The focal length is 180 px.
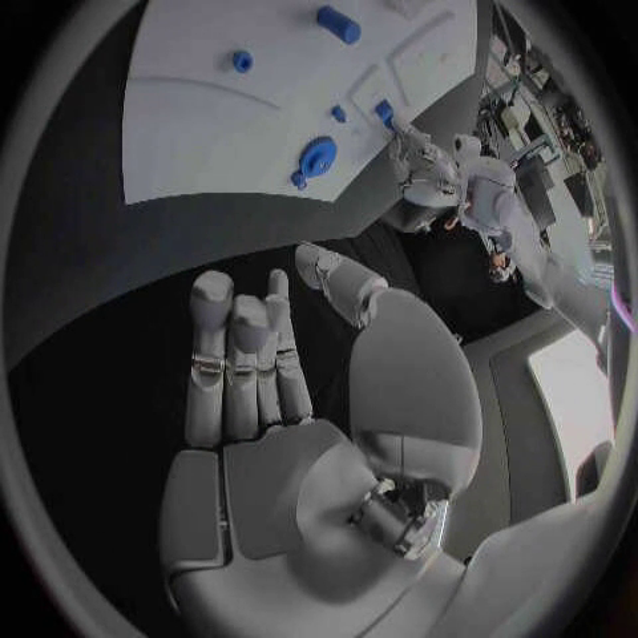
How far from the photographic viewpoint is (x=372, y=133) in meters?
0.238

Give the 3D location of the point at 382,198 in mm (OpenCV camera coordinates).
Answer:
(245, -343, 559)

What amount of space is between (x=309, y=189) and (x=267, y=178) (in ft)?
0.345

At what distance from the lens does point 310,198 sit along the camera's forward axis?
350 mm

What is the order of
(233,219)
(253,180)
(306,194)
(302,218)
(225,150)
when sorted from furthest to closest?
(302,218)
(306,194)
(233,219)
(253,180)
(225,150)

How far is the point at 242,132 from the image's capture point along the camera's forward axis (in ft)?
0.474

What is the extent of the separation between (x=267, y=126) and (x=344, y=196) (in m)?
0.310

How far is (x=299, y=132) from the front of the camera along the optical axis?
0.601ft

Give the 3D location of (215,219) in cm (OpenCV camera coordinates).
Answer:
(-15.4, -12.4, 24.0)

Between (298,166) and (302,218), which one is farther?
(302,218)

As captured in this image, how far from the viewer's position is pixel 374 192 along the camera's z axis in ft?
1.576

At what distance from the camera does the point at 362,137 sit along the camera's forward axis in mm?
240

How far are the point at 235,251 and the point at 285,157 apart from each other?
0.632ft

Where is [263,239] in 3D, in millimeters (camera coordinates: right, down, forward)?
(-117, -147, 394)

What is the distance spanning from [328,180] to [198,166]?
0.815 ft

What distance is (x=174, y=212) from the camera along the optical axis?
0.572ft

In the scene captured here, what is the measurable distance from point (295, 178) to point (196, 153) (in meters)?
0.155

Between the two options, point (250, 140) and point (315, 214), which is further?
point (315, 214)

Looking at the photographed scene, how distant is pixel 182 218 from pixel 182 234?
0.030 m

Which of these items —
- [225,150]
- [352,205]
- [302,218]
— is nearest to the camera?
[225,150]

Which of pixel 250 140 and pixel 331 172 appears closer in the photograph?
pixel 250 140

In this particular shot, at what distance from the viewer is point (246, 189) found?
0.743 ft

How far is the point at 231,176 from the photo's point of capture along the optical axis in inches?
7.45
